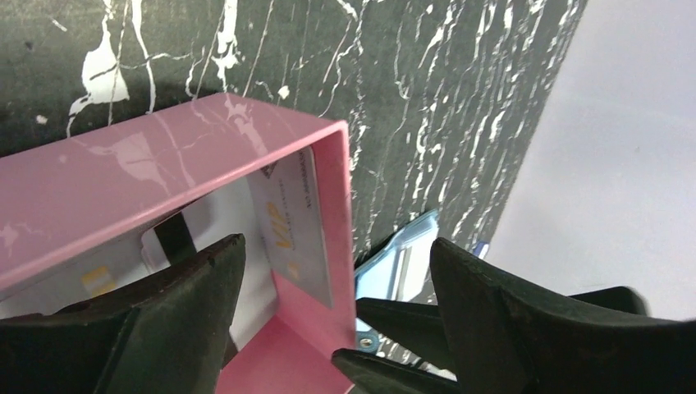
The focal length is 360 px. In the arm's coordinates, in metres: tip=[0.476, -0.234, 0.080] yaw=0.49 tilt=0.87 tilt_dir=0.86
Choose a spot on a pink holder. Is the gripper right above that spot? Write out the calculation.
Pink holder: at (88, 186)
Spot straight below the gripper: (326, 237)
Error right in the picture ≈ -0.070 m
Error up in the picture ≈ 0.051 m
Picture right, in the arm's axes = (cos(yaw), sin(yaw)) = (cos(0.49), sin(0.49)) = (0.882, 0.471)
Picture up, in the arm's axes = (-sin(yaw), cos(yaw)) = (-0.471, 0.882)
Move = error right · picture right + error up · picture up = -0.070 · (0.882, 0.471) + 0.051 · (-0.471, 0.882) = (-0.086, 0.012) m
Target = tip + move = (0.476, -0.234) + (-0.086, 0.012) = (0.390, -0.222) m
Distance to move = √((-0.086)² + 0.012²) = 0.087 m
Lined up (within 0.02 m)? 0.087 ≥ 0.02, so no
